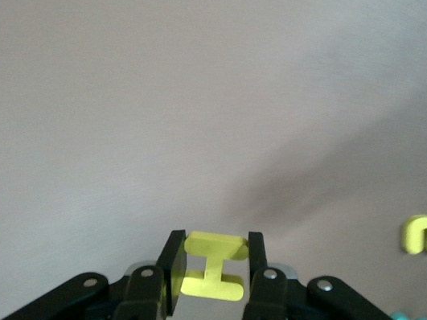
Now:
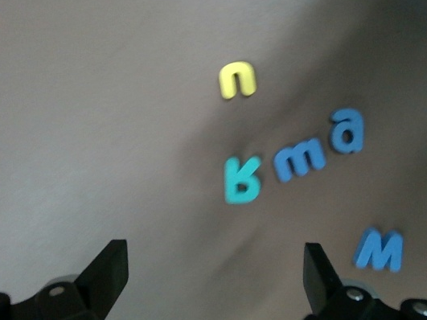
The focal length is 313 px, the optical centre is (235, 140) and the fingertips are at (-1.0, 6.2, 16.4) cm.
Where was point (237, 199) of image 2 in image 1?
out of view
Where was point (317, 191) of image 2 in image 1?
out of view
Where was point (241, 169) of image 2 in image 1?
out of view
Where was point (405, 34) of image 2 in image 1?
out of view
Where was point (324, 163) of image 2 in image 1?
out of view
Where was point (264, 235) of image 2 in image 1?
out of view
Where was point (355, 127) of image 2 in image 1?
out of view
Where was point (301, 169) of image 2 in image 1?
out of view
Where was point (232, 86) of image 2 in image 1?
[420, 242]
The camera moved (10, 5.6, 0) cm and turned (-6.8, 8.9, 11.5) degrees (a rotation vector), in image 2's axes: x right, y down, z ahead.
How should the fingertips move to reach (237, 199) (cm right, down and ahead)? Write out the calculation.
Match in image 1: out of view, so can't triangulate
Estimated depth ≈ 23.6 cm
Right of the camera = (x - centre x) * depth / focal length = (237 - 235) * 23.6 / 313 = 0.2 cm
Down from the camera = (y - centre y) * depth / focal length = (199 - 140) * 23.6 / 313 = 4.4 cm
From the fingertips = (right, down, depth) - fingertips = (0.2, 4.4, 23.6) - (-1.0, 6.2, 16.4) = (1.2, -1.8, 7.2) cm
Between the fingers? no
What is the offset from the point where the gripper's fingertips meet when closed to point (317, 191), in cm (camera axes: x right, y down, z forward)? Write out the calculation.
Match in image 1: out of view, so can't triangulate
Estimated depth ≈ 24.7 cm
Right of the camera = (x - centre x) * depth / focal length = (317 - 235) * 24.7 / 313 = 6.5 cm
Down from the camera = (y - centre y) * depth / focal length = (191 - 140) * 24.7 / 313 = 4.0 cm
From the fingertips = (right, down, depth) - fingertips = (6.5, 4.0, 24.7) - (-1.0, 6.2, 16.4) = (7.5, -2.2, 8.3) cm
Between the fingers? no
